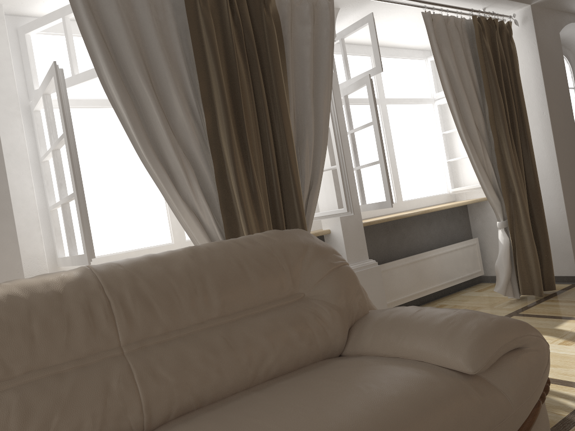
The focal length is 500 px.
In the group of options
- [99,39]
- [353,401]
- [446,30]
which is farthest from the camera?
[446,30]

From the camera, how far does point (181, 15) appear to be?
95.4 inches

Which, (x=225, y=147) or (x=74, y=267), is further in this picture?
(x=74, y=267)

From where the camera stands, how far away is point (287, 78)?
2.74 meters

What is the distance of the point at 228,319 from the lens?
60.3 inches

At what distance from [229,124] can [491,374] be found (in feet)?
5.12

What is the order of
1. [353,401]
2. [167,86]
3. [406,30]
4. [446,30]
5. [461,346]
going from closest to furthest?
[353,401]
[461,346]
[167,86]
[446,30]
[406,30]

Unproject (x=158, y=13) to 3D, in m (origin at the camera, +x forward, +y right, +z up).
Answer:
(2.36, -0.61, 0.96)

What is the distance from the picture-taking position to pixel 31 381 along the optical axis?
1208mm

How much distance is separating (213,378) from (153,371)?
172 millimetres

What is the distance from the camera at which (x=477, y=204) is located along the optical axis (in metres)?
4.69

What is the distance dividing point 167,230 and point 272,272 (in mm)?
1668

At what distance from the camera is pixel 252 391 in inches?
56.5

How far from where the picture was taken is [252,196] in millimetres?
2430

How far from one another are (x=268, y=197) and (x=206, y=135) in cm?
44

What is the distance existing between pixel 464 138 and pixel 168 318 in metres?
2.91

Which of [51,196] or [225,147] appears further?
[51,196]

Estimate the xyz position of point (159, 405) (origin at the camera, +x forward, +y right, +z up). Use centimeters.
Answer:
(131, -33, -50)

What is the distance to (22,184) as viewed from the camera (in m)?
2.60

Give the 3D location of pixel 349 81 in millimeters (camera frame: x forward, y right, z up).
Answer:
(3680, 459, 990)

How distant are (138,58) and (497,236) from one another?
3599 mm

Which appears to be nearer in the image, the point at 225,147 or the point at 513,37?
the point at 225,147

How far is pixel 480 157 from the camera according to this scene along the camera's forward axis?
12.3 ft
